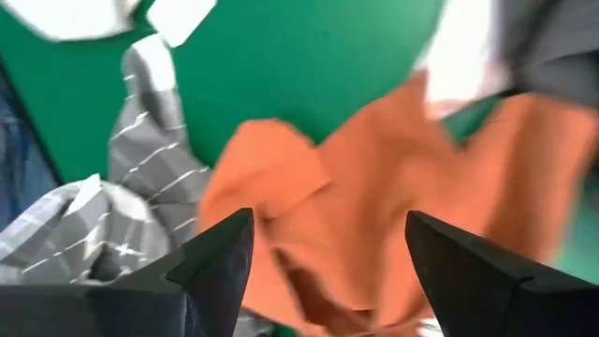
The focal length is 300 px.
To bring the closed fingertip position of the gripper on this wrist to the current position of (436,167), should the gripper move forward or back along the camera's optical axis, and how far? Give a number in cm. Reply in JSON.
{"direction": "forward", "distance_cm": 7.0}

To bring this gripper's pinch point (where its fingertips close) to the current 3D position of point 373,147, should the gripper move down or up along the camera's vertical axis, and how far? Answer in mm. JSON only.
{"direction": "up", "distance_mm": 34}

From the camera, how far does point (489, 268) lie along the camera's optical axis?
65 millimetres

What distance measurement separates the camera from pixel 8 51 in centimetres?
30.8

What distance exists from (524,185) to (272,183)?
0.496ft

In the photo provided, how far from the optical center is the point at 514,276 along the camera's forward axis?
6.0cm

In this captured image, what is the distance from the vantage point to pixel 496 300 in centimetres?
6.3

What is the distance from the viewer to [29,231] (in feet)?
1.072

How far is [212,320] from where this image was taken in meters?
0.070

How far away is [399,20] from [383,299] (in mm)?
178

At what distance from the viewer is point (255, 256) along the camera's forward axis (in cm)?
19.3

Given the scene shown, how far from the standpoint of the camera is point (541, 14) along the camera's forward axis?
15.1 cm

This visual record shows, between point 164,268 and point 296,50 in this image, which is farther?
point 296,50

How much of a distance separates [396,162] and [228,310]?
0.145 metres

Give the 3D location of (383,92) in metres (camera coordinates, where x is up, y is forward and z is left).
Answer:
(0.054, 0.211, -0.057)

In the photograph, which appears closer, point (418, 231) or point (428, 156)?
point (418, 231)

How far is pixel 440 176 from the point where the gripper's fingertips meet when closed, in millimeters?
99

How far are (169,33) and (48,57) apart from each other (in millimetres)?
149

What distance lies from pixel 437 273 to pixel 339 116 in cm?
15.6

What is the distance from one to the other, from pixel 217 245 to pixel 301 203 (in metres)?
0.141

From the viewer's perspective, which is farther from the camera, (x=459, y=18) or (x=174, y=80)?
(x=174, y=80)

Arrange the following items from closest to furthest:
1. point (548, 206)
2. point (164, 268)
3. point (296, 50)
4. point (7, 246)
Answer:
point (164, 268) < point (548, 206) < point (296, 50) < point (7, 246)

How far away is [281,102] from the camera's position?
0.235 m

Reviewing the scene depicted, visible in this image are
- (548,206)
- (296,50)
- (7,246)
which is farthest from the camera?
(7,246)

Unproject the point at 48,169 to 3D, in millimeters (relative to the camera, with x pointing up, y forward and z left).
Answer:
(0, 339, 287)

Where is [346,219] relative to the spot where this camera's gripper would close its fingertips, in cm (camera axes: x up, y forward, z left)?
(-1.7, 10.7, -2.2)

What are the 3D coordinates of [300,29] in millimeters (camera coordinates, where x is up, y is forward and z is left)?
(101, 216, 0)
